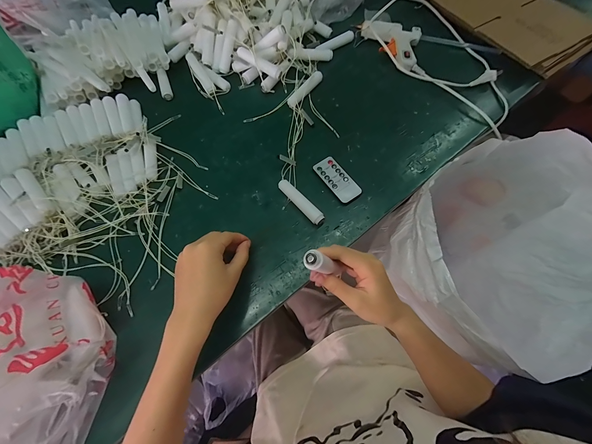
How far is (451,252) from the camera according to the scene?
0.742 m

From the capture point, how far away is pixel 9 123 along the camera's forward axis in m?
0.460

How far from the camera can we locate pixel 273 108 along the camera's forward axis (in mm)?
490

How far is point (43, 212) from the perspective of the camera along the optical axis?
0.382 metres

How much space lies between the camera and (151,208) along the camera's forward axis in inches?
15.83

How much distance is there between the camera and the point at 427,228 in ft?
1.239

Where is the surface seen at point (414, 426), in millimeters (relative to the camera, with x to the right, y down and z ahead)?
(126, 218, 279)

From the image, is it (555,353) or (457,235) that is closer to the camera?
(555,353)

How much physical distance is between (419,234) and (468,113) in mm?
264

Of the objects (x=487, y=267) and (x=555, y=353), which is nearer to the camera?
(x=555, y=353)

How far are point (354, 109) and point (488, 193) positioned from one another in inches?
14.93

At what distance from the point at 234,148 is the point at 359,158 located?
21.5cm

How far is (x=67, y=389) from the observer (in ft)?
0.861

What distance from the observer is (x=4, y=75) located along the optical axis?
1.444 ft

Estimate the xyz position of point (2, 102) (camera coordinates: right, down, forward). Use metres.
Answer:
(-0.503, -0.206, 0.446)

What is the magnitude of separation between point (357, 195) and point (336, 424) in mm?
348

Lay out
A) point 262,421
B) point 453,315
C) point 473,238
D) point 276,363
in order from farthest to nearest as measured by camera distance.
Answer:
point 473,238 → point 276,363 → point 262,421 → point 453,315

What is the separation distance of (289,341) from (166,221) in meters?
0.392

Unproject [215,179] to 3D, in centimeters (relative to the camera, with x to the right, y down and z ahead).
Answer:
(-13.3, -7.0, 43.0)

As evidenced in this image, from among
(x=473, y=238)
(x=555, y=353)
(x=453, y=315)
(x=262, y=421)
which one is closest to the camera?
(x=453, y=315)

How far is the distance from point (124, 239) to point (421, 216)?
1.471ft

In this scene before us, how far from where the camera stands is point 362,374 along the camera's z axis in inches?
18.71
